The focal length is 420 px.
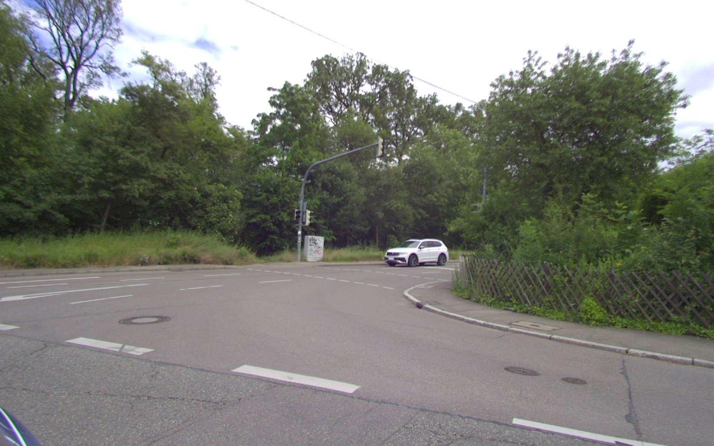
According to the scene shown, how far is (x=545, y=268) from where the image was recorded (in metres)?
9.12

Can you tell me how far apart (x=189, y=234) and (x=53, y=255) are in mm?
6071

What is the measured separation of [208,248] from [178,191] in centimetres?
452

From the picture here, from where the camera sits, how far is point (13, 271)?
1529 centimetres

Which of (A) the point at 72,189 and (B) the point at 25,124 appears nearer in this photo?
(A) the point at 72,189

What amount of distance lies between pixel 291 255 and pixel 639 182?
63.8ft

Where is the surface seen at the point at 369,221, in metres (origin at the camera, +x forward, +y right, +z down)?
(37.48, 1.11, -0.15)

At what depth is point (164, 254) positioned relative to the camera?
19.3 m

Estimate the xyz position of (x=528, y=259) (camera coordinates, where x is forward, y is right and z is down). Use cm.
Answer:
(1063, 426, 88)

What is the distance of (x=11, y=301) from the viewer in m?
9.35

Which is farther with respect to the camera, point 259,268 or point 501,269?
point 259,268

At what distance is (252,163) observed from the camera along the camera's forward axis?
33.2 m

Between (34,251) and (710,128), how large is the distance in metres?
22.6

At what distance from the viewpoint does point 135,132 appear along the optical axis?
20830 millimetres

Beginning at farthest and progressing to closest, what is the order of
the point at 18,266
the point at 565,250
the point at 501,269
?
1. the point at 18,266
2. the point at 501,269
3. the point at 565,250

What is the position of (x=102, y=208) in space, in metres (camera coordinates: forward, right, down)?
(20.73, -12.53, -0.67)

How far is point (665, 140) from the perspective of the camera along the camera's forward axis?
482 inches

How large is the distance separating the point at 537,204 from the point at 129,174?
18610 mm

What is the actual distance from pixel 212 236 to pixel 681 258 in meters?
21.4

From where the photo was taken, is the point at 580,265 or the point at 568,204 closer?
the point at 580,265

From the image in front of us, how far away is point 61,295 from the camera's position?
34.0ft

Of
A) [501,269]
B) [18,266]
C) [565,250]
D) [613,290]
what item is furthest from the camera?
[18,266]

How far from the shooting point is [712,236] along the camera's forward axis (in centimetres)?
788
